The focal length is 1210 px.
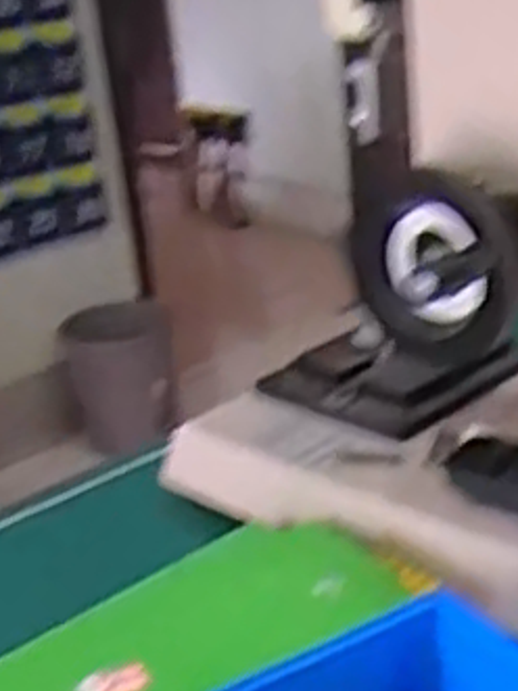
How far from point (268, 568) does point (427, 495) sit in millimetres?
122

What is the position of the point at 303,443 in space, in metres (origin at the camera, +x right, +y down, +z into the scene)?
(0.031, 0.068, 0.833)

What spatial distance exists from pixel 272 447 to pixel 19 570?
288 mm

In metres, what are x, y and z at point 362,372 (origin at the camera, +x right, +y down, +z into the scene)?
(0.076, 0.020, 0.887)

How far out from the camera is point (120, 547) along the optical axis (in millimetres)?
1011

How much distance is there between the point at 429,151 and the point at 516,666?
0.329 meters

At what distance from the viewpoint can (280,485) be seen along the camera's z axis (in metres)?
0.829

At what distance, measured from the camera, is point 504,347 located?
0.861m

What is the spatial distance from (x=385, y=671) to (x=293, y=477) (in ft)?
0.746

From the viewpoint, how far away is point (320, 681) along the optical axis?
59.4cm

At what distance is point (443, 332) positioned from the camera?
75.0 centimetres

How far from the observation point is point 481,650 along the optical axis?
63.6 centimetres

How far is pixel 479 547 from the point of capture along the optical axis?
0.683 m

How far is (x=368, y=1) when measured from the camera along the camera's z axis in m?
0.775

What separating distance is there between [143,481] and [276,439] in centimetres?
20.2

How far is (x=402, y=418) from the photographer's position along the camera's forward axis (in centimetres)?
84.6

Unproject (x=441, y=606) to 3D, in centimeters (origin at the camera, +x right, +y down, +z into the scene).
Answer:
(9.5, 13.6, 62.4)

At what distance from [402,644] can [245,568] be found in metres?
0.119
